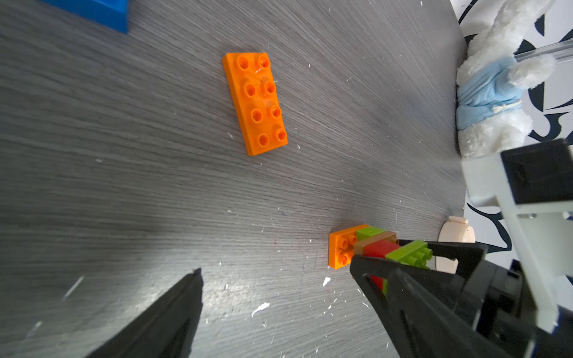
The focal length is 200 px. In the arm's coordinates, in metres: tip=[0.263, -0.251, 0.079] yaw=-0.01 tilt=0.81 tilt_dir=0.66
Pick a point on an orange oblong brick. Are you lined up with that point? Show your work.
Orange oblong brick: pixel (254, 102)
Where the gripper would land if lowered vertically: (235, 247)
Gap right in the picture ≈ 0.008 m
Gap up in the picture ≈ 0.095 m
Picture right, in the arm's axes = (cos(yaw), sin(yaw)) = (cos(-0.01), sin(-0.01)) = (1.000, -0.010)
Picture up, in the arm's axes = (-sin(yaw), cos(yaw)) = (0.010, 1.000)
Move = gap right · picture right + gap up · picture up = 0.008 · (1.000, -0.010) + 0.095 · (0.010, 1.000) = (0.009, 0.095) m
New position = tip + move = (0.263, -0.251) + (0.009, 0.095) = (0.272, -0.156) m
Distance to move = √(0.009² + 0.095²) = 0.095 m
Lined up (within 0.02 m)? 0.095 ≥ 0.02, so no
